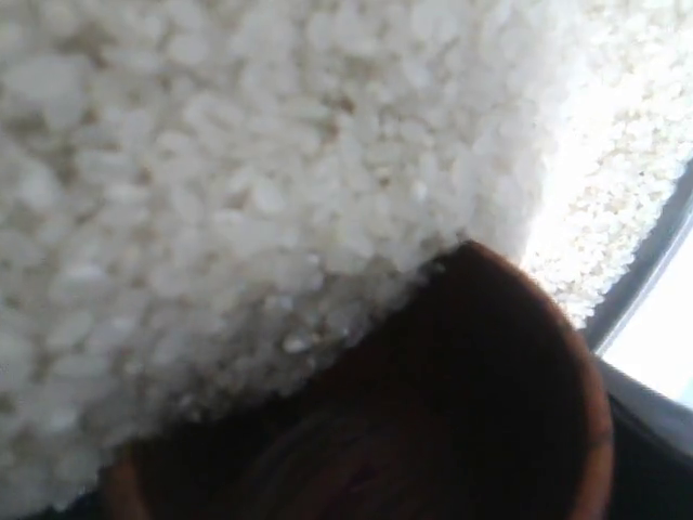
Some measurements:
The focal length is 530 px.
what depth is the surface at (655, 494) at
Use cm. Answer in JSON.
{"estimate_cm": 7.5}
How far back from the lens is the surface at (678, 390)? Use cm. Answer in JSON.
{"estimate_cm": 35.3}
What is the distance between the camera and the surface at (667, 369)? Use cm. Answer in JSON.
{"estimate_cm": 31.4}
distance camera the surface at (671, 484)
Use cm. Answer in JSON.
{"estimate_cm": 7.2}
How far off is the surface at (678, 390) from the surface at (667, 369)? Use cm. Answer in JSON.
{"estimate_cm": 5.4}
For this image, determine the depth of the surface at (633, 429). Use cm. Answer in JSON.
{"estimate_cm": 7.6}
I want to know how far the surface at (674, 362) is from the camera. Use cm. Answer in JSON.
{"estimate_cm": 31.2}
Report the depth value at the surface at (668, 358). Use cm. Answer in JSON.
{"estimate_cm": 30.2}
